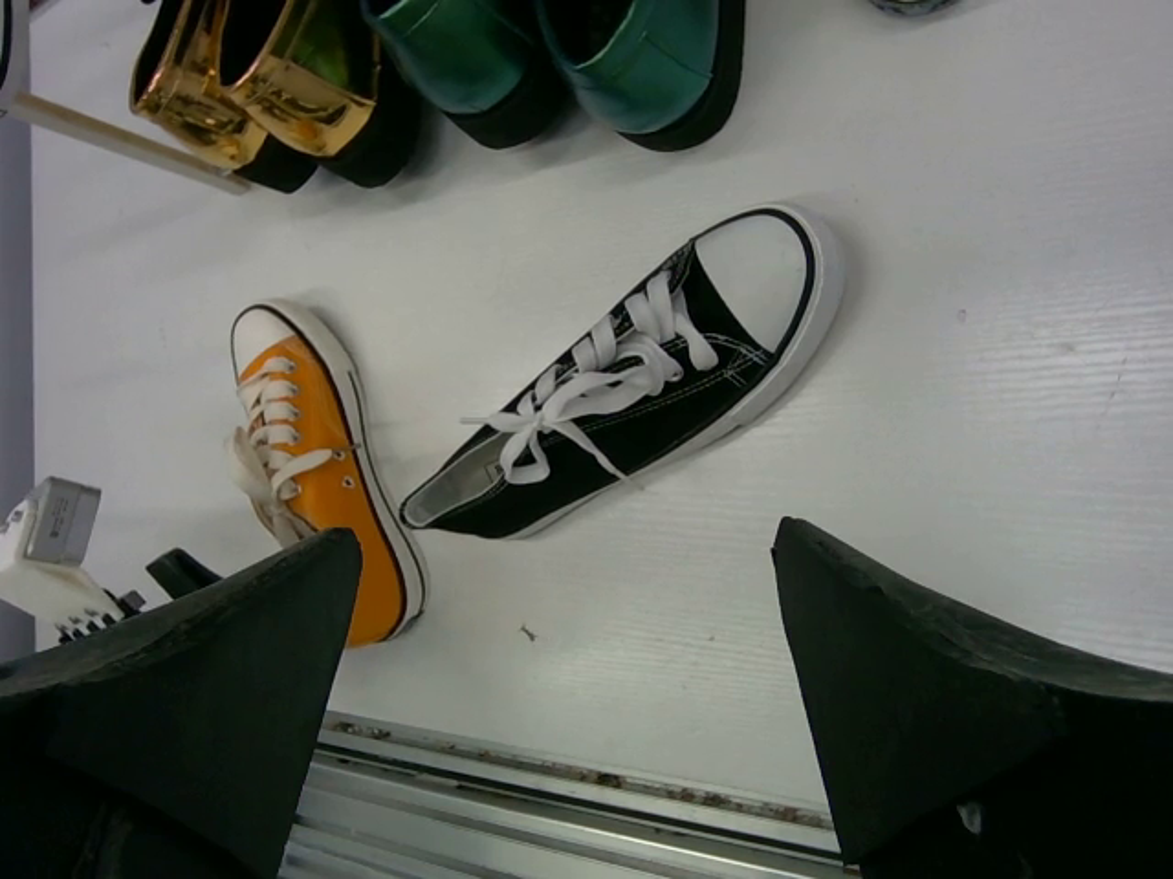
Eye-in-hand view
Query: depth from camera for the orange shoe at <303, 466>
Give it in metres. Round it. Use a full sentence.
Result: Measured from the camera, the orange shoe at <303, 466> is 0.45 metres away.
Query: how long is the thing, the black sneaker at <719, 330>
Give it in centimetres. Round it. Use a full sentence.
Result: Taking its longest dimension, the black sneaker at <719, 330> measures about 24 centimetres.
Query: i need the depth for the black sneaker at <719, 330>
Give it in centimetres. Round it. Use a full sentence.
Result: The black sneaker at <719, 330> is at a depth of 34 centimetres.
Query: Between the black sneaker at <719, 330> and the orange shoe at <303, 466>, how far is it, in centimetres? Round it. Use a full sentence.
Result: In the real scene, the orange shoe at <303, 466> and the black sneaker at <719, 330> are separated by 27 centimetres, point to point.
